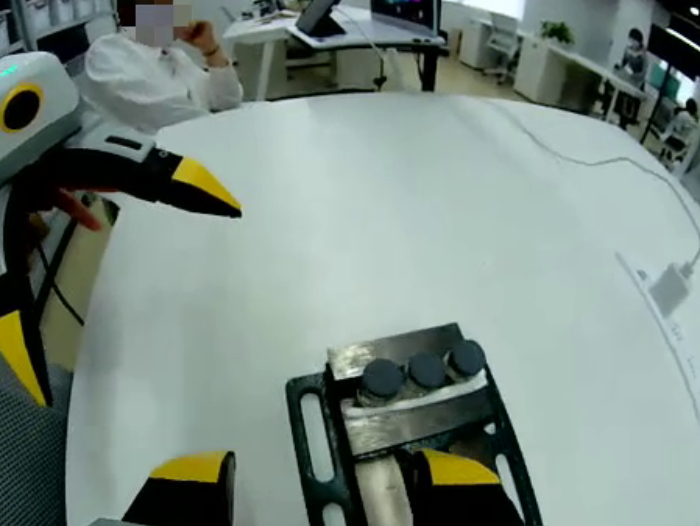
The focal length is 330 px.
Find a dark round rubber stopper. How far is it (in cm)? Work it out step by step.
Pixel: (384, 376)
Endpoints: (363, 372), (400, 384)
Size in pixels = sqrt((400 - 363)**2 + (384 - 372)**2) = 39 px
True size ~ 1.8 cm
Distance from the camera = focal length * true size / size in pixels = 330 * 1.8 / 39 = 15.2 cm
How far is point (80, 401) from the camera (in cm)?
20.3
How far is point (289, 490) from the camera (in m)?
0.169
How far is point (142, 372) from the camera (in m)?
0.219
